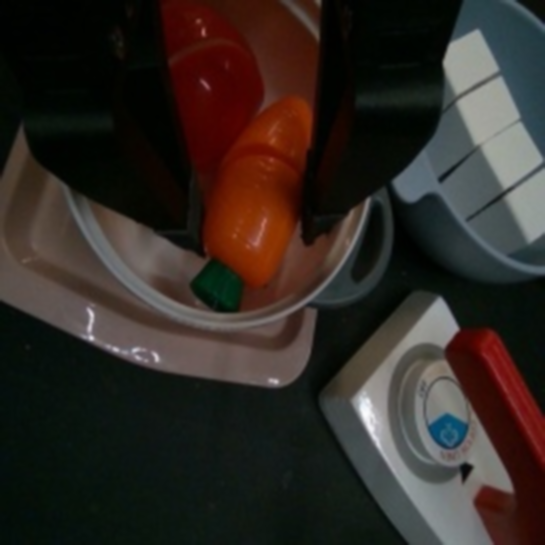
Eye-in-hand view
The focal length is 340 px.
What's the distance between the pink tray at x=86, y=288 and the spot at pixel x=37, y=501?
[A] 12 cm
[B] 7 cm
B
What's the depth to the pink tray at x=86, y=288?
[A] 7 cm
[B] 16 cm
B
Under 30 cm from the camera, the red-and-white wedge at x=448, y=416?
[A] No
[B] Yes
B
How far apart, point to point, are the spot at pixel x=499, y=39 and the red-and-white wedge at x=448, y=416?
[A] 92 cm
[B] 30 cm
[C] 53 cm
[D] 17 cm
D
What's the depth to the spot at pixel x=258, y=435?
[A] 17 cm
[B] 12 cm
A
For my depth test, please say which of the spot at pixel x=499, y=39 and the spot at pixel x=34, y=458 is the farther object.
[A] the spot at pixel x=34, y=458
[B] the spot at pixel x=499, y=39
B
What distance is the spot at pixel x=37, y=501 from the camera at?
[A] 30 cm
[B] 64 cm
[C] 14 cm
C
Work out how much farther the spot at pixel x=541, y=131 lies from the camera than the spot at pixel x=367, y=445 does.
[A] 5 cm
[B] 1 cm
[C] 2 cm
A
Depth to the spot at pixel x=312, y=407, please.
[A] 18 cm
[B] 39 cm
A
